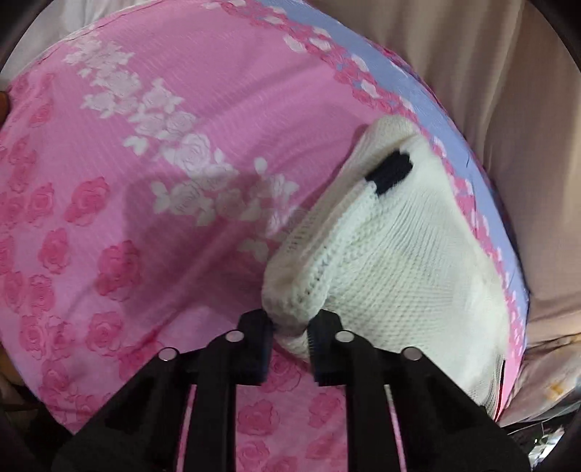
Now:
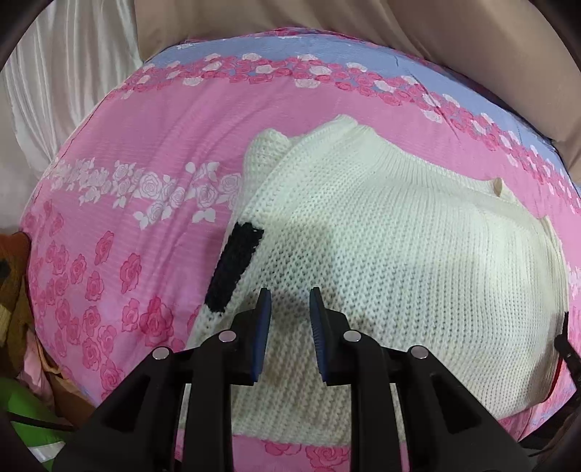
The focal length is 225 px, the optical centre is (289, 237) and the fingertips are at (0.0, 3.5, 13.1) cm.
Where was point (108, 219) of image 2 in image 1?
[108, 157]
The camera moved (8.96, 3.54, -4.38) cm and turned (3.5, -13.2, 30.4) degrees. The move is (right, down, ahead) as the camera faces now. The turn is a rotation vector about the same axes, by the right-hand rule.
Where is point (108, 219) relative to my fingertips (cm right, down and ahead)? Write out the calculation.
Same point in image 1: (108, 157)
Lens distortion: too large to triangulate
Depth ≈ 18.3 cm
Right of the camera ≈ -19.4 cm
Down from the camera ≈ -1.9 cm
Offset = (right, down, depth) - fingertips = (-19.4, -1.9, 18.3) - (0.0, 3.5, 13.1) = (-19.4, -5.4, 5.2) cm
Between the fingers? no
